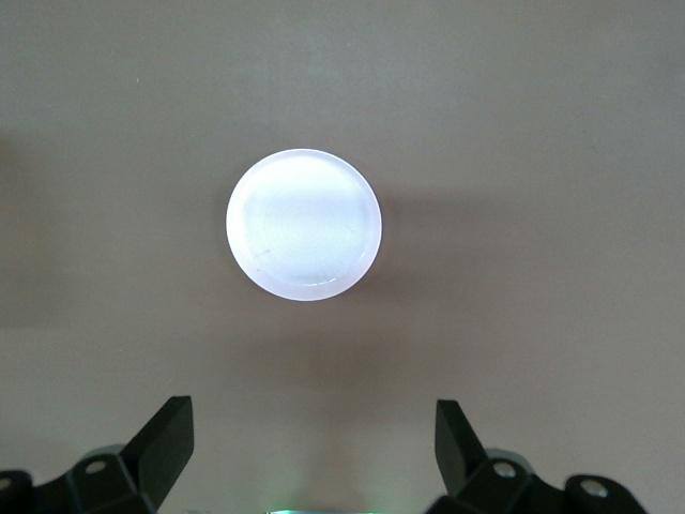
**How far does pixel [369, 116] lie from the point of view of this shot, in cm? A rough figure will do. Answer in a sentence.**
The z-distance from the camera to pixel [369, 116] is 47 cm.

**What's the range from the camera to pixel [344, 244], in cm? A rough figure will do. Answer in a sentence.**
From the lens, pixel [344, 244] is about 51 cm away.

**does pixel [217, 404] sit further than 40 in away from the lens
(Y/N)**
N

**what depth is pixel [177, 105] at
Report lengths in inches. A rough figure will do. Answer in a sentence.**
Along the camera's viewing axis, pixel [177, 105] is 18 in out.

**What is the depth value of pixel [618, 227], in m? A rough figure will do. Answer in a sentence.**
From the viewpoint of this photo, pixel [618, 227] is 0.50 m away.

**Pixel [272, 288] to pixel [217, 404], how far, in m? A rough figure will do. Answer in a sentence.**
distance from pixel [272, 288] to pixel [217, 404] is roughly 0.20 m

